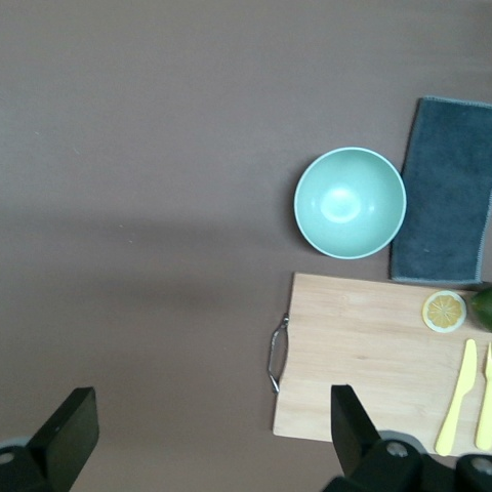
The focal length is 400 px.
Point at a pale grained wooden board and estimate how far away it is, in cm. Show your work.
Location: (360, 335)
Endpoints: (395, 430), (411, 286)
Span in the image = √((411 - 395)² + (430 - 286)²) = 145 px
Physical span ≈ 20.6 cm
Depth = focal length · physical span / span in the image = 400 · 20.6 / 145 = 56.8 cm
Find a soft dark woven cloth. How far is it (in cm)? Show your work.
Location: (451, 168)
Endpoints: (430, 282), (465, 100)
Span in the image = √((465 - 430)² + (282 - 100)²) = 185 px
Physical span ≈ 23.8 cm
Depth = focal length · physical span / span in the image = 400 · 23.8 / 185 = 51.5 cm
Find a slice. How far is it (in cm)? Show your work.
Location: (445, 308)
Endpoints: (429, 326), (459, 296)
Span in the image = √((459 - 429)² + (326 - 296)²) = 42 px
Physical span ≈ 5.7 cm
Depth = focal length · physical span / span in the image = 400 · 5.7 / 42 = 54.3 cm
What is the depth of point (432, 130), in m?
0.504
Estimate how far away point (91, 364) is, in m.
0.559
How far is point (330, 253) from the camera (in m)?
0.482
